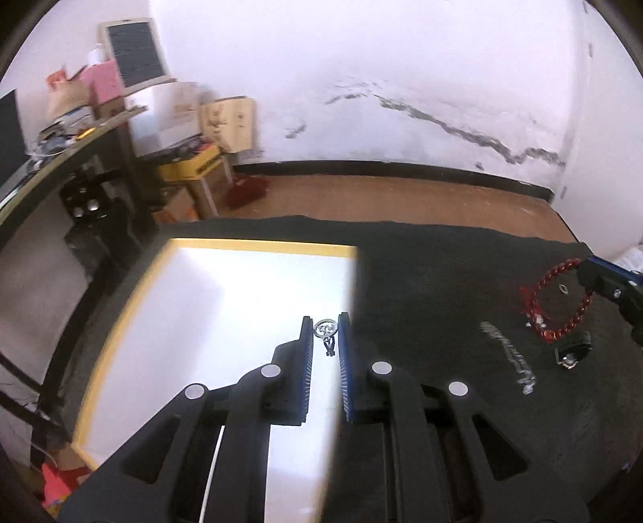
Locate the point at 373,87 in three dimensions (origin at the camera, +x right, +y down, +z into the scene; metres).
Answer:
(0.287, -0.981, 1.130)

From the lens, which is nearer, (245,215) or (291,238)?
(291,238)

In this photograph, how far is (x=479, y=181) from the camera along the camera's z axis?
1.398m

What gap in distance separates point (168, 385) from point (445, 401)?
33.1 centimetres

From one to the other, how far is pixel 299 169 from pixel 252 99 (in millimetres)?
581

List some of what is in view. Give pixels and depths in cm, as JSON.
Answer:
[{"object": "dark mat", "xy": [510, 358], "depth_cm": 24.5}]

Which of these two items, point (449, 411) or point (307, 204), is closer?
point (449, 411)

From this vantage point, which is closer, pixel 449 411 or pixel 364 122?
pixel 449 411

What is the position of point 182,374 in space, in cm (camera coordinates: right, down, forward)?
(-18.7, 15.1, 26.5)

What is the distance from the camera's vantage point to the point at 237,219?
1.673ft

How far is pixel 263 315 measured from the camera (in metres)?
0.328

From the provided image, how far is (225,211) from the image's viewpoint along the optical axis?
1.352m

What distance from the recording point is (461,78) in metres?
0.964

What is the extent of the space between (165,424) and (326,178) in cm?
160.1

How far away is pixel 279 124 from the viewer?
1.355 metres

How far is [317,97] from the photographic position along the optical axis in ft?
3.988

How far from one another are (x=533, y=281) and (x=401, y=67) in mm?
1307

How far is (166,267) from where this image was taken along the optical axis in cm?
28.0
